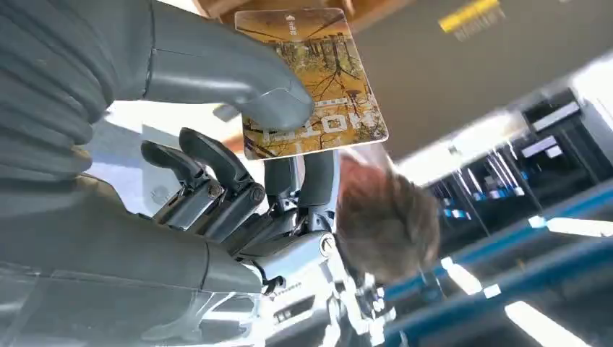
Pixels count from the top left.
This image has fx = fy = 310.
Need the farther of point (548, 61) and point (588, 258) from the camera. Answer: Point (588, 258)
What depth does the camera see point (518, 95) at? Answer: ~34.0 cm
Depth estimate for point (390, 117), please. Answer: ~38.6 cm
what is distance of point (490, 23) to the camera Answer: ~38.2 cm
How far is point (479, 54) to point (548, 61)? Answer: ~6.9 cm
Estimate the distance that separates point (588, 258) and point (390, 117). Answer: ~381.3 cm
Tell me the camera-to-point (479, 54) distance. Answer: ~37.3 cm
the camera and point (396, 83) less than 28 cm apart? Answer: No
